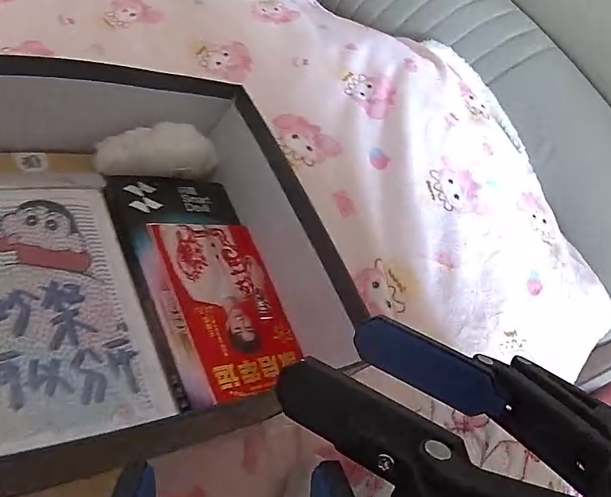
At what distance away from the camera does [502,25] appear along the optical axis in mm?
806

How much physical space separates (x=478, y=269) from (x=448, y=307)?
0.237 ft

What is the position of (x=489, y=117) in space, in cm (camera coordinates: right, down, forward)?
(27.5, -20.2, 67.4)

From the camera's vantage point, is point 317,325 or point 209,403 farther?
point 317,325

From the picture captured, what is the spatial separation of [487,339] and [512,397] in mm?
330

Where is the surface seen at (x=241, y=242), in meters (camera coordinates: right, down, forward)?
(-0.048, -0.005, 0.367)

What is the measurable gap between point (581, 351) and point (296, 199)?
1.447 ft

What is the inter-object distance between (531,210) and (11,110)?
1.952 feet

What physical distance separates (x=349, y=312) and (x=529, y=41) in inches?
29.84

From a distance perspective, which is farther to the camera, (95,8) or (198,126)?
(95,8)

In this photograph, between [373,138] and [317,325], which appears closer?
[317,325]

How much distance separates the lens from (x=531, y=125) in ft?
2.479

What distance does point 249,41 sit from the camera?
618 millimetres

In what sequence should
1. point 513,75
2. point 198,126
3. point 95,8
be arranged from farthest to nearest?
point 513,75 → point 95,8 → point 198,126

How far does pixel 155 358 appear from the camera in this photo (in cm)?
26.5

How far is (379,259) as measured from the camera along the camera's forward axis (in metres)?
0.477

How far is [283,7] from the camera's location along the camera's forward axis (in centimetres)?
70.3

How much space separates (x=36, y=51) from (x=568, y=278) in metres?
0.666

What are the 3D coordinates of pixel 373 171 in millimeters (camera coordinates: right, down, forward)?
(78, -89, 548)

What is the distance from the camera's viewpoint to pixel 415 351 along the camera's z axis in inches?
6.97

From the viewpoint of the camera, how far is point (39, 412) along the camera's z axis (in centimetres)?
20.4

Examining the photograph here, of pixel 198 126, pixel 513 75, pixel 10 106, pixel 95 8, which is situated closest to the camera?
pixel 10 106

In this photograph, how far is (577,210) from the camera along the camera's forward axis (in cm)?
70.0
